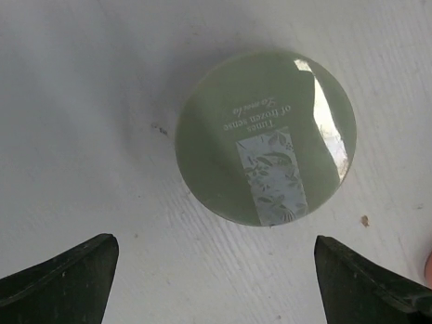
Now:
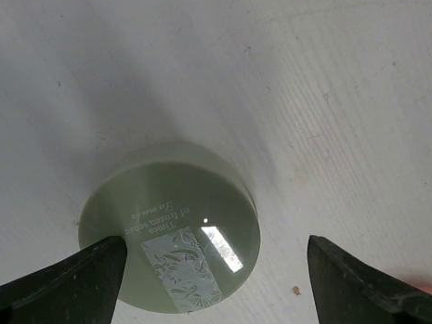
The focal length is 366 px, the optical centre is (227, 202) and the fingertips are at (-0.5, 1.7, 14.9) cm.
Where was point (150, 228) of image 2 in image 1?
[248, 126]
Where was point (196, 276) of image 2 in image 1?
[285, 184]
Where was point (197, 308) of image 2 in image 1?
[280, 222]
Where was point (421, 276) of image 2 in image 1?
out of view
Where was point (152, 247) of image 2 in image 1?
[247, 147]
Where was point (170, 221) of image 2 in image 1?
[270, 119]
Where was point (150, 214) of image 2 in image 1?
[252, 110]
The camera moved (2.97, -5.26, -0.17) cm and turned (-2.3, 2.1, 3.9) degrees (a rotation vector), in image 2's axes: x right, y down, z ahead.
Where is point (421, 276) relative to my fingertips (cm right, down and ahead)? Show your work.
In image 1: out of view, so can't triangulate
Depth by eye ≈ 20.5 cm
Right of the camera = (x − centre x) × depth ÷ focal length = (421 − 227) × 20.5 ÷ 366 = 10.9 cm
Down from the camera = (y − centre y) × depth ÷ focal length = (276 − 202) × 20.5 ÷ 366 = 4.1 cm
Offset = (right, down, depth) − fingertips = (10.9, 4.1, 20.5) − (-0.5, 1.7, 14.9) = (11.4, 2.4, 5.6) cm
Is that point where the fingertips would close? no
